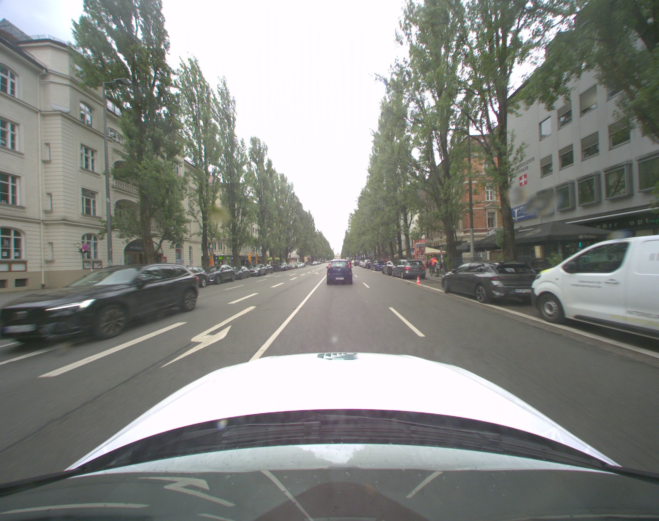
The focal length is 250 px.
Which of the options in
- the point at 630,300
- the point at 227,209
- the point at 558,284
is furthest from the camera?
the point at 227,209

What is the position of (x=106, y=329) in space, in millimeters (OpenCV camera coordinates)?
(-5574, 1714, 6051)

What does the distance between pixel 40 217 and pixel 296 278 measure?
20711 mm

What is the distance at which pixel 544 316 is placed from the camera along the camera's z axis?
5869mm

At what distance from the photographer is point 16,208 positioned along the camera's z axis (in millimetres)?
18103

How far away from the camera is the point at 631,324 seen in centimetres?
409

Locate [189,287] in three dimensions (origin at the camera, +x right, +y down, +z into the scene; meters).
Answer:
(-4.89, 0.95, 8.35)

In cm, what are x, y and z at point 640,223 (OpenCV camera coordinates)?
(1737, -197, 1399)

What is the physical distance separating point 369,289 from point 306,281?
263 inches

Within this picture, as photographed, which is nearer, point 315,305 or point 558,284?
point 558,284

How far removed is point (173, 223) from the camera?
2073 cm

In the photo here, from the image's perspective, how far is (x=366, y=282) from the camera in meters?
17.2

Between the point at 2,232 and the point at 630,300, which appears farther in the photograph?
the point at 2,232

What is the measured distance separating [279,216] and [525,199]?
5676cm

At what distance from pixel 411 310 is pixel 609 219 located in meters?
17.2

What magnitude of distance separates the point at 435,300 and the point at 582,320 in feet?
14.1

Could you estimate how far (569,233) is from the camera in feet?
42.2

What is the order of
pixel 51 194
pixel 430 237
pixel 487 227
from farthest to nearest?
pixel 430 237
pixel 487 227
pixel 51 194

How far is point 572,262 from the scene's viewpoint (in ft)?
17.0

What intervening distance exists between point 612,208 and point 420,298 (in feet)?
52.2

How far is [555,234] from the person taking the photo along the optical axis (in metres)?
12.8

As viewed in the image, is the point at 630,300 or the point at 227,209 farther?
the point at 227,209

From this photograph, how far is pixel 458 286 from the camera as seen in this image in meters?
9.98
